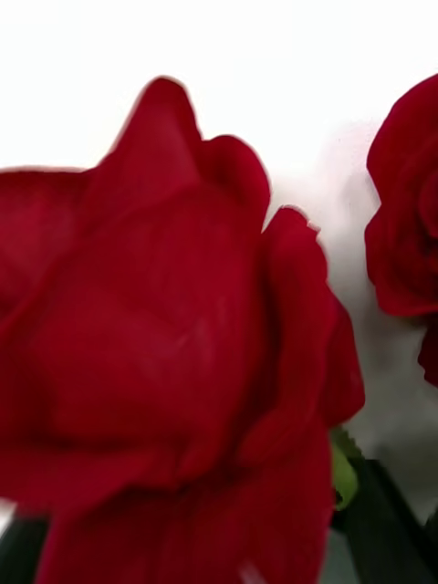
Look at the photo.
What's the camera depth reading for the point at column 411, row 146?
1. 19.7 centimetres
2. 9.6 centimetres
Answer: 2
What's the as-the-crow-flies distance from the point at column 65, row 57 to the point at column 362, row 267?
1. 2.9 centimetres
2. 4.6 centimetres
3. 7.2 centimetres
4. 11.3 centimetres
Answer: 4
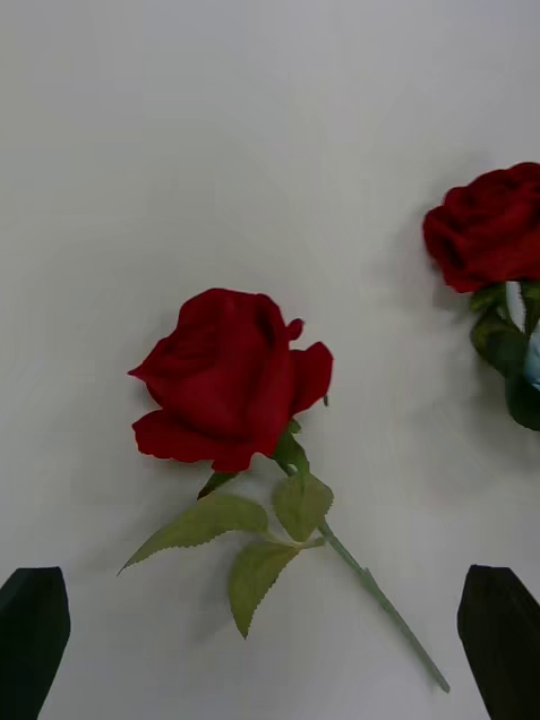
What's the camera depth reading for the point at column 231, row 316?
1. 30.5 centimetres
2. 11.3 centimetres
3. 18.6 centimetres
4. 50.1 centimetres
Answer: 3
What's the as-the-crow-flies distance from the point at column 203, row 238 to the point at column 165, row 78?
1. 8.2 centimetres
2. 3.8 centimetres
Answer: 1
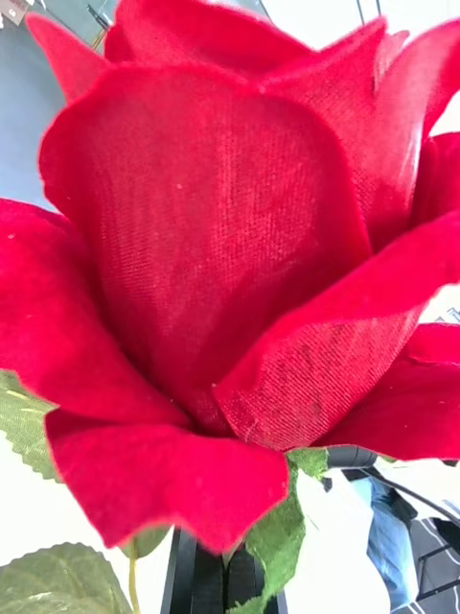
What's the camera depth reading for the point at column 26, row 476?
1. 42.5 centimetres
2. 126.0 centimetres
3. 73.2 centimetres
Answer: 1
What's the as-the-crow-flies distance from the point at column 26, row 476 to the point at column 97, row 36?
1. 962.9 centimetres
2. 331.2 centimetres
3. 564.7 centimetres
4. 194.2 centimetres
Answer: 3
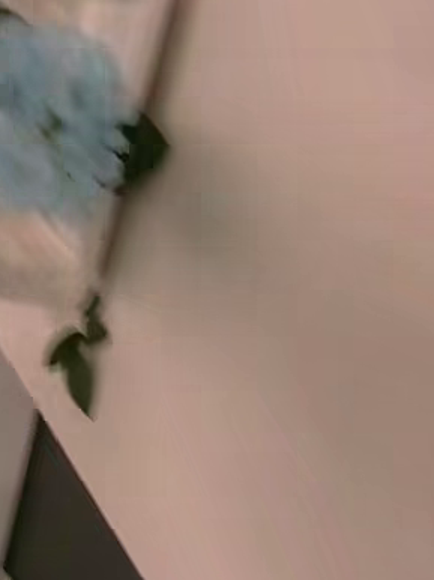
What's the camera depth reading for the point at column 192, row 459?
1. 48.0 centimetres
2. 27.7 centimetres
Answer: 1
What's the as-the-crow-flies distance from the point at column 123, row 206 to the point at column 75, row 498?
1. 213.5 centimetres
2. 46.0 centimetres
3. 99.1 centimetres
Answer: 1
